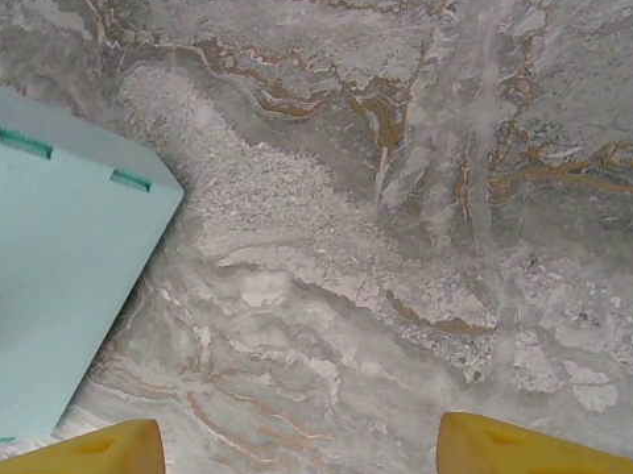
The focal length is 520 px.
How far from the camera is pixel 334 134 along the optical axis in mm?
216

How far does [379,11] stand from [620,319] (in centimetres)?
14.7

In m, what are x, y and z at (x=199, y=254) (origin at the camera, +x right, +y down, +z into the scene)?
(-0.055, 0.008, 0.239)

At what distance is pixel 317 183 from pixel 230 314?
2.72 inches

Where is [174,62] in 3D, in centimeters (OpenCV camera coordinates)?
(-7.3, -9.0, 26.4)

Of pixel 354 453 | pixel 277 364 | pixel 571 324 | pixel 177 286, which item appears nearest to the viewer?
pixel 571 324

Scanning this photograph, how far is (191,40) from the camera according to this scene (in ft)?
0.857

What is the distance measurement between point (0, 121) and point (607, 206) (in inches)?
8.04

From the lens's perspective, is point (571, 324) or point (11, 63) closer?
point (571, 324)

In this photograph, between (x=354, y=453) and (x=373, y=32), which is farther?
(x=373, y=32)

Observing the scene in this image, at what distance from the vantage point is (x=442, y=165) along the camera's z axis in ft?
0.635

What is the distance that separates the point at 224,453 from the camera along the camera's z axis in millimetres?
217

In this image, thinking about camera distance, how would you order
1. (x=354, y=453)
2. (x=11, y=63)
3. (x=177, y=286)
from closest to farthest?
(x=354, y=453)
(x=177, y=286)
(x=11, y=63)

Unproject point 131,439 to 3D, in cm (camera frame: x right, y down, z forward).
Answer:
(-2.9, 3.2, 8.0)

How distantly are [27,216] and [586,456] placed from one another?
0.193 meters

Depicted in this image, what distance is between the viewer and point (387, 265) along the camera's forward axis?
0.197 m

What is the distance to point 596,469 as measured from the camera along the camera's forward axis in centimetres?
7.1

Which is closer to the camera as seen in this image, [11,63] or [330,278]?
[330,278]

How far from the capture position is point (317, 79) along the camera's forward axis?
0.734 ft

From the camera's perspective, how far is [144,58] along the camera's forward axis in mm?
275

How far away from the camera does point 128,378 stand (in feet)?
0.813

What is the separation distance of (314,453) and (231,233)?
100 millimetres
